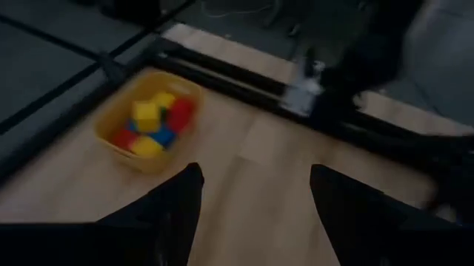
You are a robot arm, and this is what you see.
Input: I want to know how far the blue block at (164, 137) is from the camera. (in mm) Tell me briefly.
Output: 333 mm.
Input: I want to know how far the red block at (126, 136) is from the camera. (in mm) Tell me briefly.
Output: 327 mm.
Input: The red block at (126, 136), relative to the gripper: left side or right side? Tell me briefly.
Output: Left, that's it.
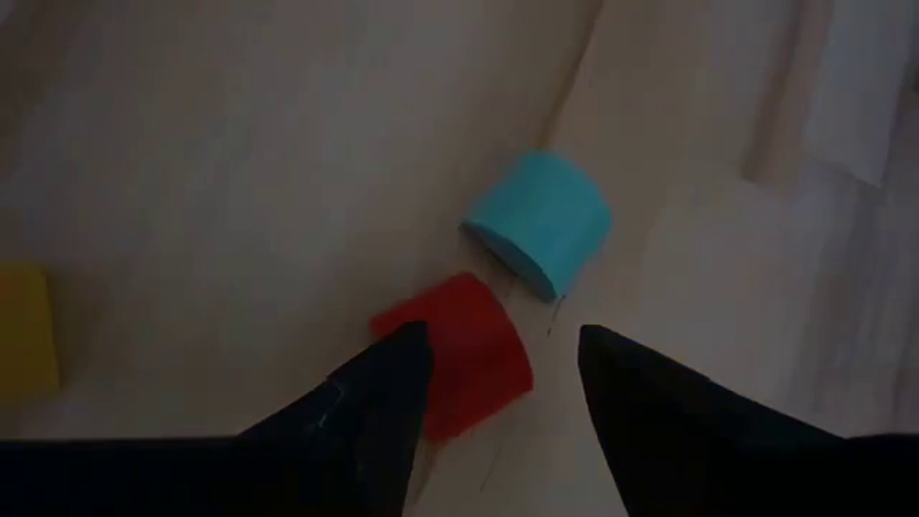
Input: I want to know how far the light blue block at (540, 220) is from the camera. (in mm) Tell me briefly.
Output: 122 mm.
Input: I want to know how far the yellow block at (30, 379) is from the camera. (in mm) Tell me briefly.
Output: 103 mm.
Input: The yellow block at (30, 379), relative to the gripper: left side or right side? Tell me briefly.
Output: Left, that's it.
